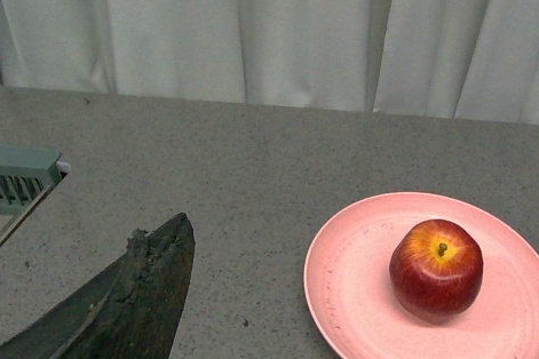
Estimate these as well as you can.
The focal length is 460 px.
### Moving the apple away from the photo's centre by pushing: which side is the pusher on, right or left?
Left.

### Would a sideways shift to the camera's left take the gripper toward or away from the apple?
Away from.

